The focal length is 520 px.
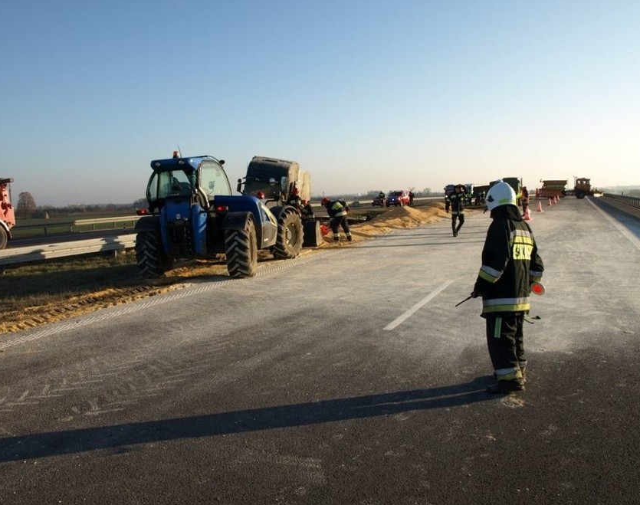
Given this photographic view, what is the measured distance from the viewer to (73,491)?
3.24 m

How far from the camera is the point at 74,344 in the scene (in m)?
6.38

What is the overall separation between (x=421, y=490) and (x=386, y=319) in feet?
13.9

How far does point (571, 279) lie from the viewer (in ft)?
33.4

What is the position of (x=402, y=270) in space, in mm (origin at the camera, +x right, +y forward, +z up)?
(1891, 12070, -406)

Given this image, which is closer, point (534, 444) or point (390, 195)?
point (534, 444)

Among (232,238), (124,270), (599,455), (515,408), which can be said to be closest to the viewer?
(599,455)

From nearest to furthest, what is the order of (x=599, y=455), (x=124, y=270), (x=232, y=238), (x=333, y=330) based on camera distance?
(x=599, y=455) < (x=333, y=330) < (x=232, y=238) < (x=124, y=270)

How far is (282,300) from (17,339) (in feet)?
12.8

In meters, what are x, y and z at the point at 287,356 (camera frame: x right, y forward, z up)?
(-0.36, 5.72, -1.14)

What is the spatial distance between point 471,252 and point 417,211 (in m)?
17.5

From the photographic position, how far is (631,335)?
6.28 meters

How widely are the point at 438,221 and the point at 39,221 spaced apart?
34.1 metres

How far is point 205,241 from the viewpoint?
11.0 metres

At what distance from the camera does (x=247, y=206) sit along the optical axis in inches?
476

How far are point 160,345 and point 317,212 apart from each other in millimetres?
39775

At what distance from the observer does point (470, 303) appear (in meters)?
8.29

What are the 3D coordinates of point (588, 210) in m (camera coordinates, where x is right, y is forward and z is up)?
(18.96, 36.97, 2.98)

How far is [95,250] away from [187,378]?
12.8m

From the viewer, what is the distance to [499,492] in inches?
124

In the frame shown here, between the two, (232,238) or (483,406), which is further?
(232,238)

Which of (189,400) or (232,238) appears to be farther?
(232,238)

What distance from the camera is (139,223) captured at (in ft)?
37.2
